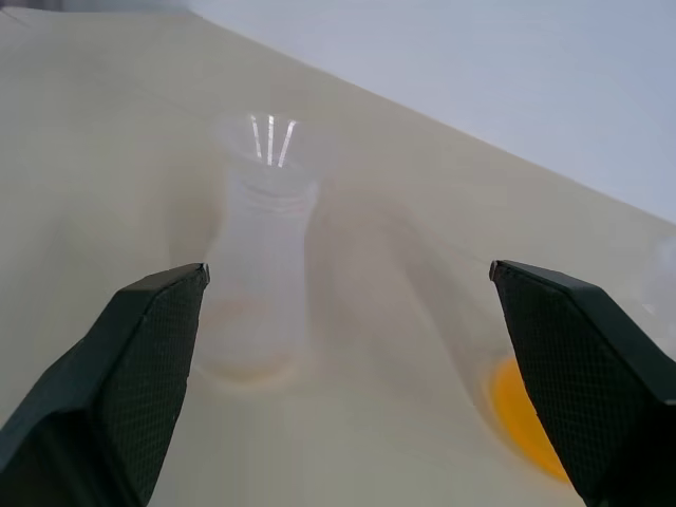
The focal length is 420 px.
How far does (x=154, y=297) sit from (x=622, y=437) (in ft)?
0.253

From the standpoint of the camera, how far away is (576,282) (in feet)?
0.250

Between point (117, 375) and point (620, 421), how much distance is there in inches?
2.89

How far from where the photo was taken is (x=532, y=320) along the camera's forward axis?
0.083m

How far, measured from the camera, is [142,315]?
67 mm

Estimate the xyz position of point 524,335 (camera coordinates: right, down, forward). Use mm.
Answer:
(40, 17, 87)

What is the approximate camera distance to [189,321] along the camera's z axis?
3.50 inches

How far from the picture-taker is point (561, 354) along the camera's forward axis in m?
0.073

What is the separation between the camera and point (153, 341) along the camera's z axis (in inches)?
2.73

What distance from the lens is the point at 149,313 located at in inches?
2.72

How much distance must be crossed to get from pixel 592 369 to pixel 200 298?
0.263ft

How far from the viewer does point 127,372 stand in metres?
0.061

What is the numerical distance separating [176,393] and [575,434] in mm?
71

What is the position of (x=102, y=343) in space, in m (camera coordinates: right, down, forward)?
(-0.035, 0.014, 0.062)

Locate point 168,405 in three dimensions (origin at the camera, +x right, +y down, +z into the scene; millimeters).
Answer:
(-29, 27, 74)

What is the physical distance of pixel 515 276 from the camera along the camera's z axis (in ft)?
0.298
